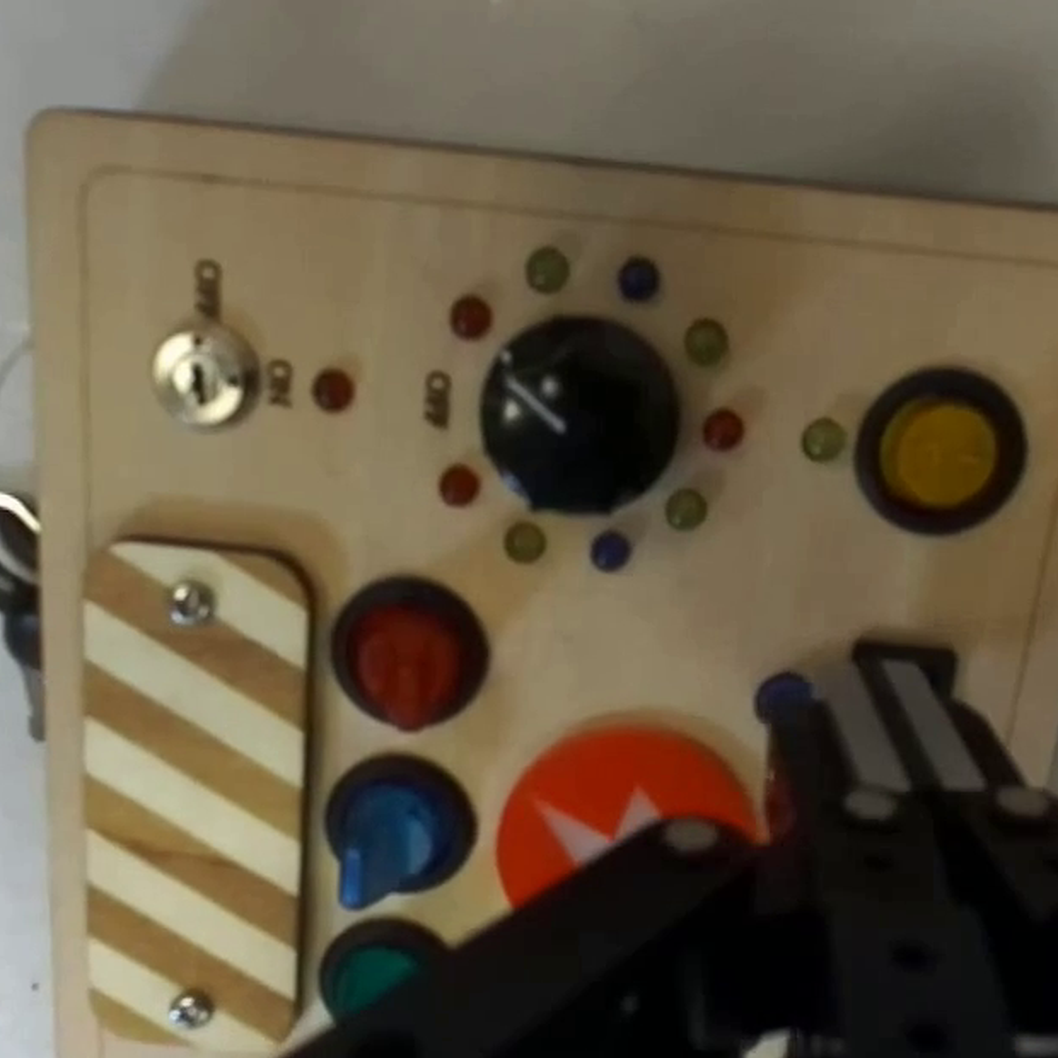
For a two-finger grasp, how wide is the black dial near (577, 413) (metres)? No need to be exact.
Approximately 0.03 metres

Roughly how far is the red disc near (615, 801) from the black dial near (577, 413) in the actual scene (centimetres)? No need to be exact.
Approximately 6 centimetres

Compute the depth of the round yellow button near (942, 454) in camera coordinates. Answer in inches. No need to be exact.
Approximately 7 inches

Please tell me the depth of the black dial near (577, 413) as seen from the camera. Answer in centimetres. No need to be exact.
Approximately 16 centimetres

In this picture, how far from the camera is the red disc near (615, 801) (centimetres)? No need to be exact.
Approximately 19 centimetres

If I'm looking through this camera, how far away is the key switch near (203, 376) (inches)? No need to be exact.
Approximately 7 inches

